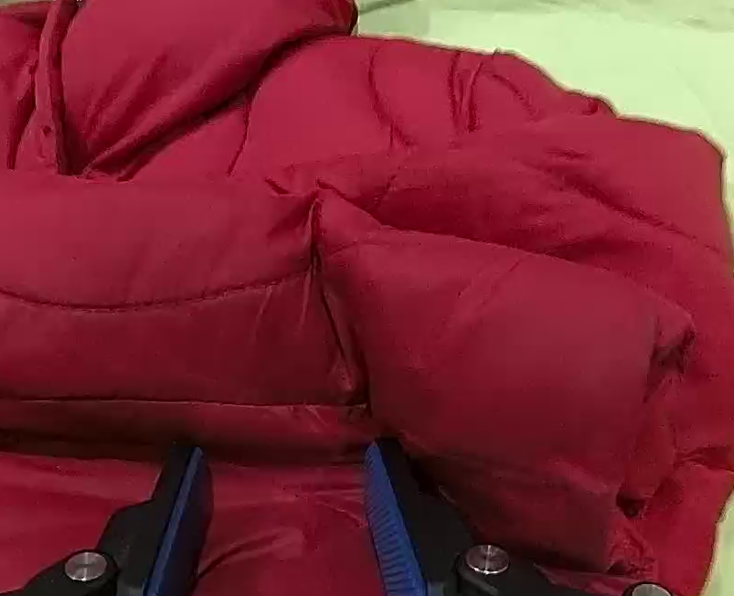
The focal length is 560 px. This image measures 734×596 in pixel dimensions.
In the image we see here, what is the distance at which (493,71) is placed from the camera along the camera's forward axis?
0.580ft

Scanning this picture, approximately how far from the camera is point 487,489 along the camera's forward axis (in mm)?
95

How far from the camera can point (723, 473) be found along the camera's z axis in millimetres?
104

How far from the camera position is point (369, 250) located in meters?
0.099

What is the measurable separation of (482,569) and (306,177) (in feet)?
0.266

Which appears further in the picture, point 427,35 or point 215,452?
point 427,35

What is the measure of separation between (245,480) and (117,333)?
3.9 cm

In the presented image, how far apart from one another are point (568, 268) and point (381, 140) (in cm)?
8.6

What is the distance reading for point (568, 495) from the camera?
8.8cm

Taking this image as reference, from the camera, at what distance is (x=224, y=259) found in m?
0.101

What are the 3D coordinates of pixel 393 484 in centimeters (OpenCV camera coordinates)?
(0.5, 3.2, 9.4)

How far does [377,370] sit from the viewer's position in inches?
3.99

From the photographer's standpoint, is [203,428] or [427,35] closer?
[203,428]

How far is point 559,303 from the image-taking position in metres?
0.092

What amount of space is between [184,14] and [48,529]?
0.184 meters

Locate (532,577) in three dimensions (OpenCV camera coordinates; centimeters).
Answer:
(2.5, 4.0, 7.2)

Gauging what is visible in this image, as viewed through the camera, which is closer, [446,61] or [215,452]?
[215,452]

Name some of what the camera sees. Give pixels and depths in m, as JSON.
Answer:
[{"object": "jacket", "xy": [54, 271], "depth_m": 0.098}]
